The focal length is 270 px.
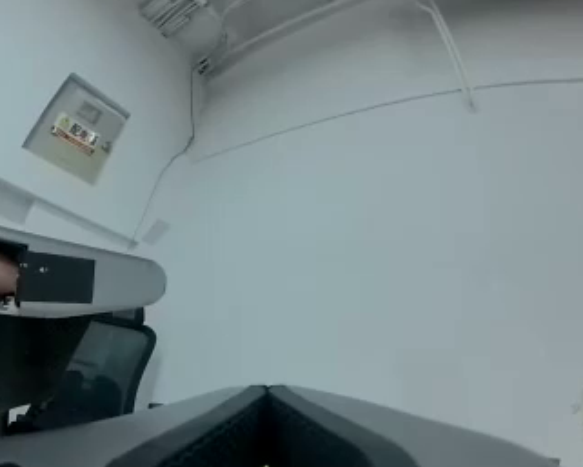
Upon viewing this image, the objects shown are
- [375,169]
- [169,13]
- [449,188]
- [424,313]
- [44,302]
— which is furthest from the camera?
[169,13]

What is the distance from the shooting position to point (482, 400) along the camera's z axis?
592mm

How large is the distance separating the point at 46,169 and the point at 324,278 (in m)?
1.484

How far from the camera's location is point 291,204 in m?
1.199

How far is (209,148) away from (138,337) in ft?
4.110

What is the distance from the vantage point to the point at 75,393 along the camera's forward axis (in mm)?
742

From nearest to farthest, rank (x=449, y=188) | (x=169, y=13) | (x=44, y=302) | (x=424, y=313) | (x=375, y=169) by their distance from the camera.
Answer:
(x=44, y=302) < (x=424, y=313) < (x=449, y=188) < (x=375, y=169) < (x=169, y=13)

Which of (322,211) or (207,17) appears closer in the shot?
(322,211)

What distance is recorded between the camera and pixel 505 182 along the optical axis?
2.579 feet

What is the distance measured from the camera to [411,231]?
2.933 feet

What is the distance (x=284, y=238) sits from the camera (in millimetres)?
1146

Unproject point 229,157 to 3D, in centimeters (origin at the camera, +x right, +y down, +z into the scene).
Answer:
(-36.0, -45.7, 157.4)

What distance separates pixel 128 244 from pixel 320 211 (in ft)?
3.897

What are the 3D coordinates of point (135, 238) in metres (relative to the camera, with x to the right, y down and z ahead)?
(-0.961, 0.024, 1.526)

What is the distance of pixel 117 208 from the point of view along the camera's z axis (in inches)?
56.66

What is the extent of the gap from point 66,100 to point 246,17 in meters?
1.353

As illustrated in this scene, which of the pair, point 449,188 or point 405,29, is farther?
point 405,29

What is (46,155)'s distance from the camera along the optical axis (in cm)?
109.6

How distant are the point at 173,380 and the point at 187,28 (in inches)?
93.55

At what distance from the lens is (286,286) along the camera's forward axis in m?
1.047

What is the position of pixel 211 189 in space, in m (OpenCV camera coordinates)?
(-0.461, -0.259, 1.540)

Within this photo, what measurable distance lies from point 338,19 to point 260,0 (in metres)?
0.555

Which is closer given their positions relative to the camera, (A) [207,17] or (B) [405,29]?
(B) [405,29]
